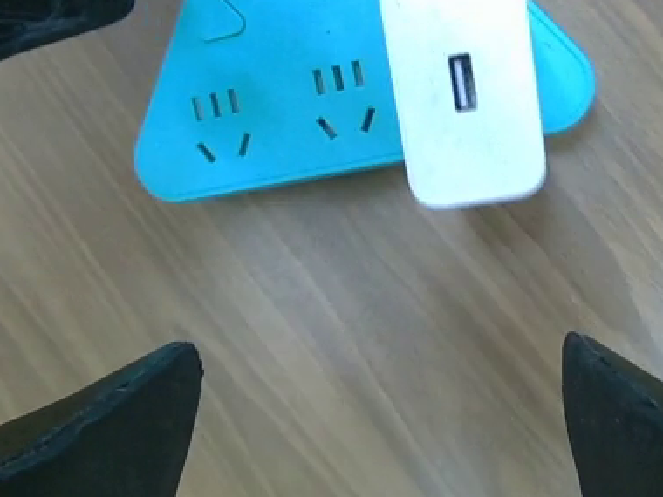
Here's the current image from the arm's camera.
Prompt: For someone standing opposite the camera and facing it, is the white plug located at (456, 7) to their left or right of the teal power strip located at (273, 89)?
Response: Left

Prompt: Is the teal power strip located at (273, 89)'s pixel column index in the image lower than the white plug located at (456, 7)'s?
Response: Yes

